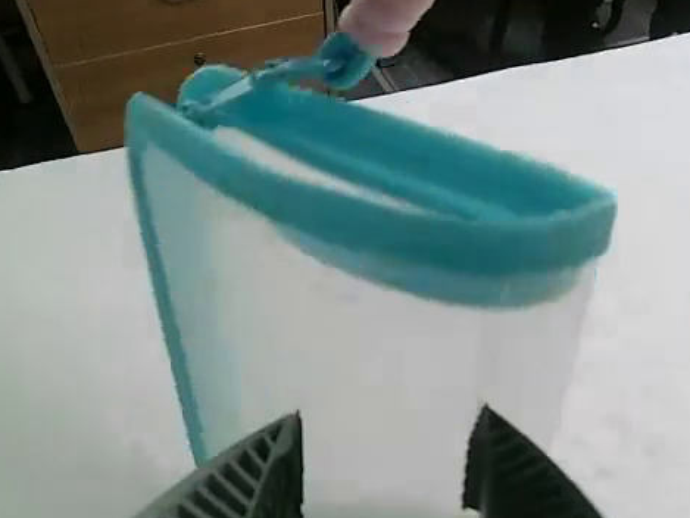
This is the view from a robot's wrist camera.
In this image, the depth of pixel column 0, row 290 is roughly 39.1 centimeters.
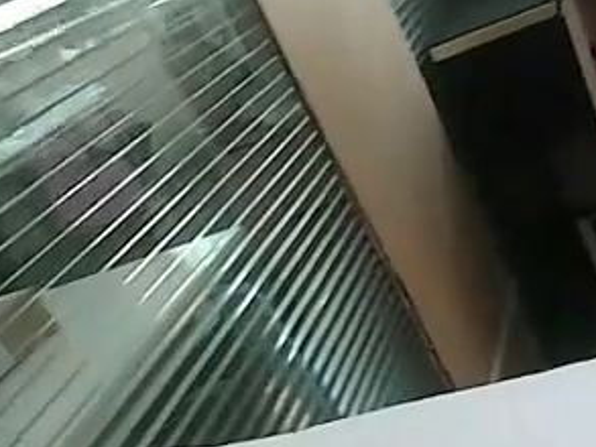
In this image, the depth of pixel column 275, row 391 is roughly 95.8 centimeters.
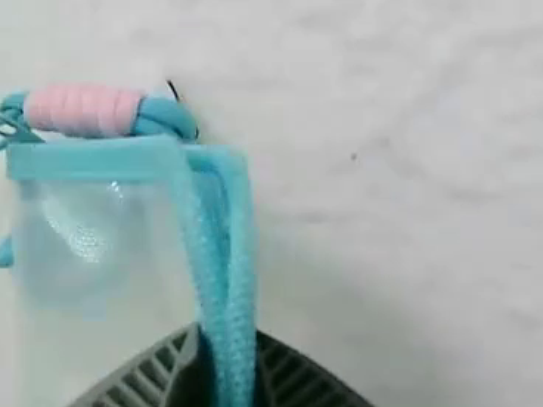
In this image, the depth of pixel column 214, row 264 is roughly 12.0 centimeters.
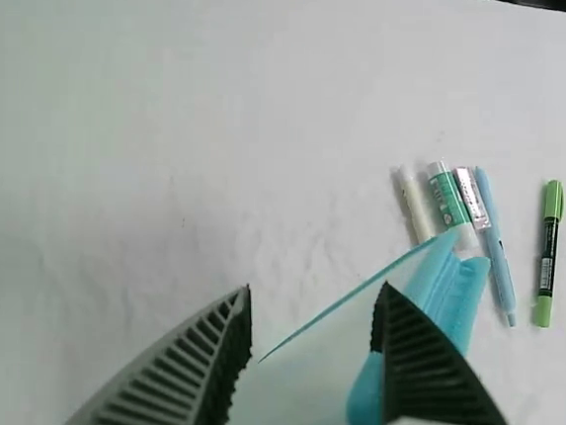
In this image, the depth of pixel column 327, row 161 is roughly 39.5 centimeters.
